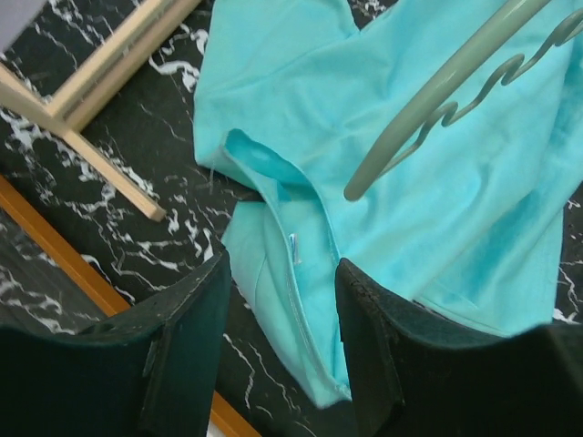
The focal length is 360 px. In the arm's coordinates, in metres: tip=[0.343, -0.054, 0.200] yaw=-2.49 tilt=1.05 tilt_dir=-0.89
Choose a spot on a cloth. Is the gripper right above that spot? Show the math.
Cloth: pixel (456, 231)
Spot straight below the gripper: (291, 274)
Offset right in the image ≈ 0.129 m
Offset up in the image ≈ 0.034 m
Image right, in the arm's axes = (cos(yaw), sin(yaw)) = (cos(-2.49), sin(-2.49)) = (-0.795, -0.606)
Image up, in the arm's axes = (-sin(yaw), cos(yaw)) = (0.606, -0.795)
Move = offset right · image right + offset up · image up = 0.129 · (-0.795, -0.606) + 0.034 · (0.606, -0.795) = (-0.082, -0.105) m
Target = tip + move = (0.343, -0.054) + (-0.082, -0.105) = (0.261, -0.159) m
Distance to move = √((-0.082)² + (-0.105)²) = 0.133 m
Lined up (within 0.02 m)? 0.133 ≥ 0.02, so no
